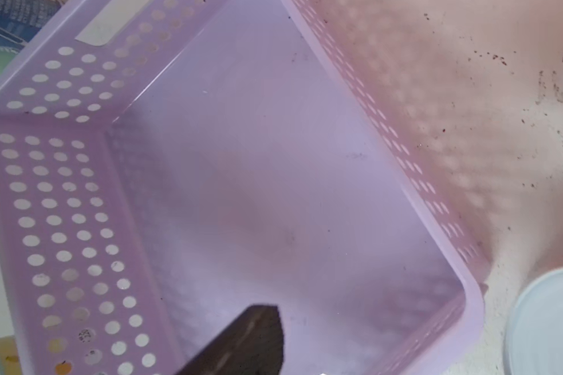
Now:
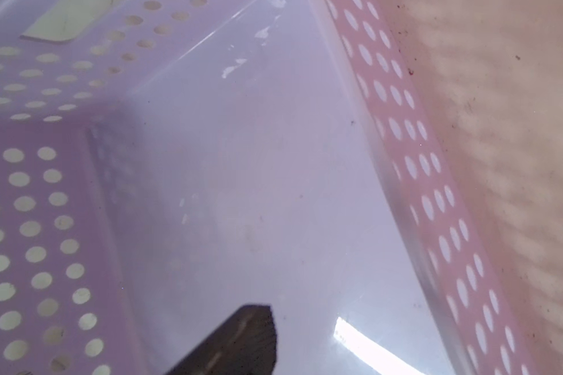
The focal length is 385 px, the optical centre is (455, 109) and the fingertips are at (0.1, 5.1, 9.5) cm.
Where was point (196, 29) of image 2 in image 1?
[185, 35]
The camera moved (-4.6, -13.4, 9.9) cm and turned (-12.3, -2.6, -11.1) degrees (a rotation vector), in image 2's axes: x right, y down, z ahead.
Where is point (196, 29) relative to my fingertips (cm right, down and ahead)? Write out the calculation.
Match in image 1: (185, 35)
Lens distortion: small
With the camera's turn undone = (185, 35) rotated by (12.3, 2.6, 11.1) degrees = (218, -105)
Shift in y = -105 - 29 = -134 px
Pixels from centre = -105 - 109 = -214 px
Depth = (focal length × move down - pixels from centre × move ahead) / shift = (385 × (-13.4) - (-214) × 9.9) / (-134) = (-5159 - (-2118.6)) / (-134) = -3040.4 / (-134) = 22.7 cm
Right of the camera ≈ -15.3 cm
Down from the camera ≈ -4.4 cm
Offset = (right, down, depth) - fingertips = (-15.3, -4.4, 22.7) - (0.1, 5.1, 9.5) = (-15.4, -9.5, 13.2) cm
Is that point where the fingertips would close? no
